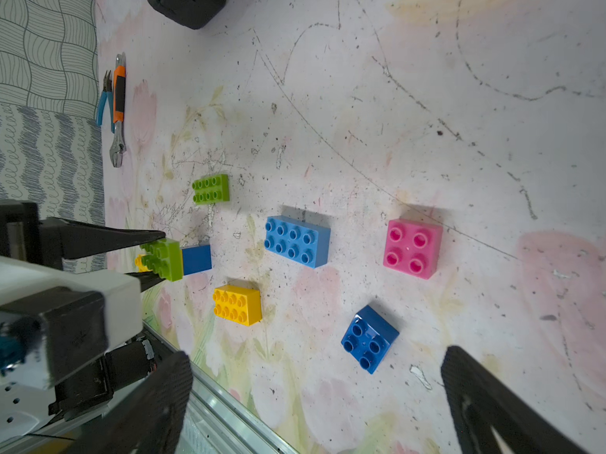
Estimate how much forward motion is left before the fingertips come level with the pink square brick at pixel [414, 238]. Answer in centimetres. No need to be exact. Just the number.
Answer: 8
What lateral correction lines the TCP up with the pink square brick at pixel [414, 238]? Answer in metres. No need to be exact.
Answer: right 0.06
